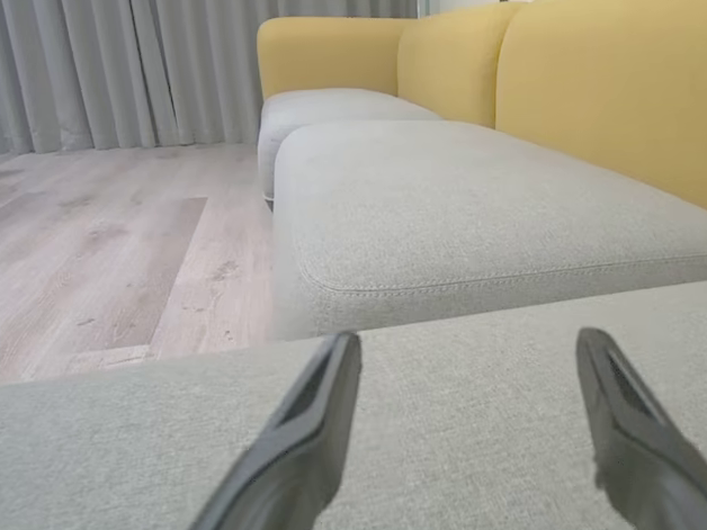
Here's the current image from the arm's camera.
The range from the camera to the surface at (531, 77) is 127.9 cm.
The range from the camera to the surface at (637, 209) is 60.2 cm.
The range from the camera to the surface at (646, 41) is 83.7 cm.
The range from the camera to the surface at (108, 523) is 19.9 cm.
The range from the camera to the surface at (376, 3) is 333.5 cm.
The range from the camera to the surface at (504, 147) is 96.5 cm.
